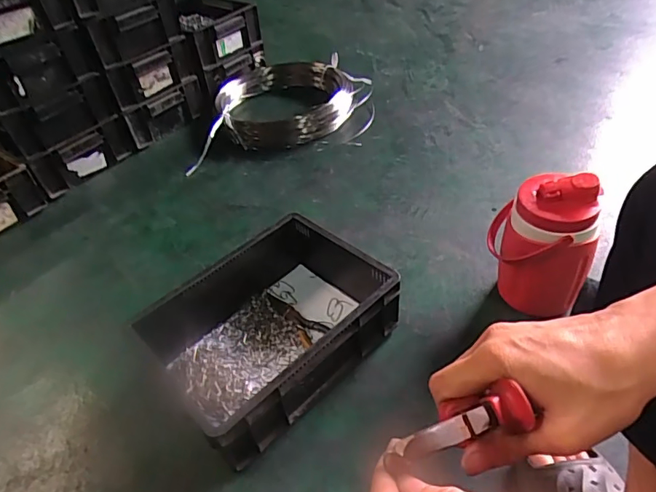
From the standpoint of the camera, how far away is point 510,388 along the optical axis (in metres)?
0.24

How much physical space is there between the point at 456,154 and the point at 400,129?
0.635ft

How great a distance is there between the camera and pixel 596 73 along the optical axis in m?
1.33

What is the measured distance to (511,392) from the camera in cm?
24.2

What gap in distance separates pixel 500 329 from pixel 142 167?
1.12 meters

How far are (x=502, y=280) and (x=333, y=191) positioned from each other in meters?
0.46

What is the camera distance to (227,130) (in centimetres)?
119.8

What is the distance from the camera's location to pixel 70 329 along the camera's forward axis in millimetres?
846

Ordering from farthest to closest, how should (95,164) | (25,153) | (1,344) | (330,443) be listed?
(95,164)
(25,153)
(1,344)
(330,443)

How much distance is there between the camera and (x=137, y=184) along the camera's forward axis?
1.12m

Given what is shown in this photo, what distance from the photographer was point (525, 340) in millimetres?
257

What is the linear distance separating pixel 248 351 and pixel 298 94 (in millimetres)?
908

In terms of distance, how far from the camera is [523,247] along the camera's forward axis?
2.246ft

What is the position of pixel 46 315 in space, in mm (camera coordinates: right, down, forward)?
(-522, 129, 883)

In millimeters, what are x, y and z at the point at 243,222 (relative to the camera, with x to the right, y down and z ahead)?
(-180, -50, 1014)

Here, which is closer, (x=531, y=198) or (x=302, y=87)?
(x=531, y=198)

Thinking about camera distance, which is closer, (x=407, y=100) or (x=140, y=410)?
(x=140, y=410)

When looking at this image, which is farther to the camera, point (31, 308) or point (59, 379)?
point (31, 308)

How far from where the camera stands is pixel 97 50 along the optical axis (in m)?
1.10

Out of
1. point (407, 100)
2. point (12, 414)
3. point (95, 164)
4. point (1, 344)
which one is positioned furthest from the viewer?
point (407, 100)

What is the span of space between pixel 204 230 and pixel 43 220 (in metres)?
0.42

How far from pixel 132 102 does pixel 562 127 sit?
41.90 inches

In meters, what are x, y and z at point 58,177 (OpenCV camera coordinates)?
(-0.639, -0.162, 1.130)
